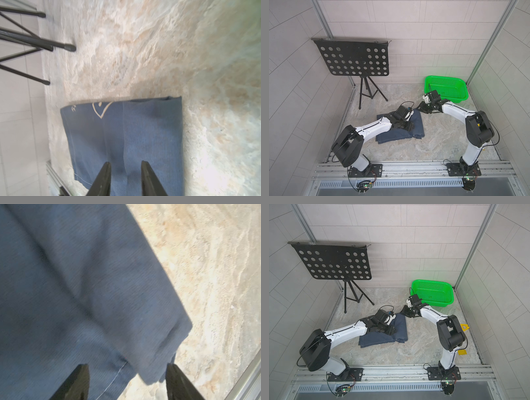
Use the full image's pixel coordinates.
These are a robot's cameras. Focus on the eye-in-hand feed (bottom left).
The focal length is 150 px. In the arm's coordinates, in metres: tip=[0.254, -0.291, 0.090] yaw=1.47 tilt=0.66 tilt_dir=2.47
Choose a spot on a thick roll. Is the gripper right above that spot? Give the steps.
Thick roll: pixel (93, 257)
Going straight down, the gripper lands at: (103, 335)
Error right in the picture ≈ -0.018 m
Error up in the picture ≈ 0.071 m
Picture right, in the arm's axes = (cos(yaw), sin(yaw)) = (cos(1.47), sin(1.47)) = (0.101, 0.995)
Picture up, in the arm's axes = (-sin(yaw), cos(yaw)) = (-0.995, 0.101)
Move = error right × picture right + error up × picture up = -0.018 × (0.101, 0.995) + 0.071 × (-0.995, 0.101) = (-0.072, -0.011) m
New position = tip + move = (0.254, -0.291) + (-0.072, -0.011) = (0.182, -0.302) m
Distance to move = √((-0.072)² + (-0.011)²) = 0.073 m
Lined up (within 0.02 m)? 0.073 ≥ 0.02, so no
